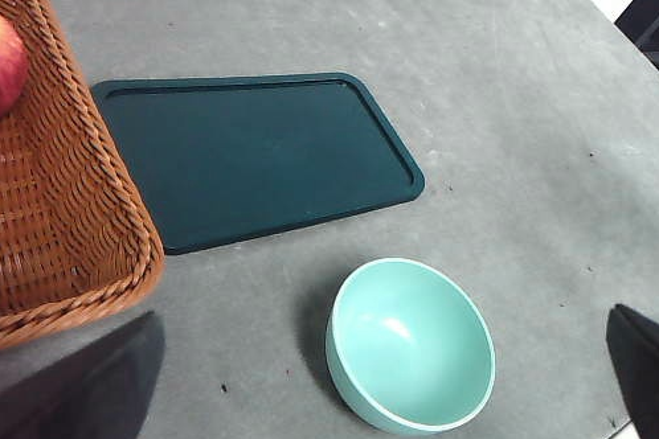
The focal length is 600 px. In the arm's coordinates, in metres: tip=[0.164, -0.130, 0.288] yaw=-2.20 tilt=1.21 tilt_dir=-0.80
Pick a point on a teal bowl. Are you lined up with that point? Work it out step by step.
Teal bowl: pixel (412, 345)
Spot straight below the gripper: below the image
Gap right in the image ≈ 0.130 m
Gap up in the image ≈ 0.170 m
Image right, in the arm's axes = (cos(yaw), sin(yaw)) = (cos(-2.20), sin(-2.20)) = (-0.589, -0.808)
Image up, in the arm's axes = (-sin(yaw), cos(yaw)) = (0.808, -0.589)
Move = gap right × image right + gap up × image up = 0.130 × (-0.589, -0.808) + 0.170 × (0.808, -0.589) = (0.061, -0.205) m
Goal = tip + move = (0.164, -0.130) + (0.061, -0.205) = (0.225, -0.335) m
Length of the move = √(0.061² + (-0.205)²) = 0.214 m
Lined up (within 0.02 m)? 0.214 ≥ 0.02, so no
